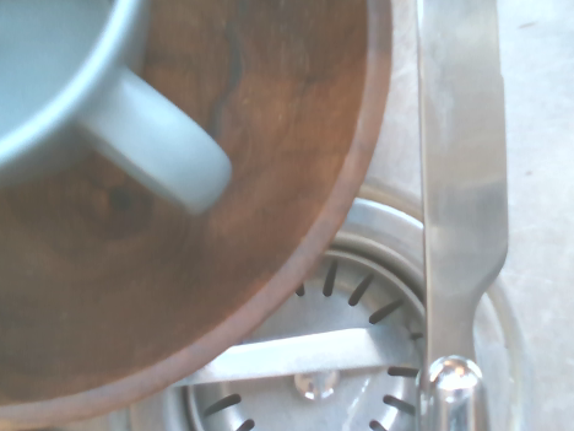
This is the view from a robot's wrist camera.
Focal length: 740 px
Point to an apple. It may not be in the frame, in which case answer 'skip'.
skip
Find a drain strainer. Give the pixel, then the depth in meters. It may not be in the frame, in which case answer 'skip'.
(307, 410), 0.230 metres
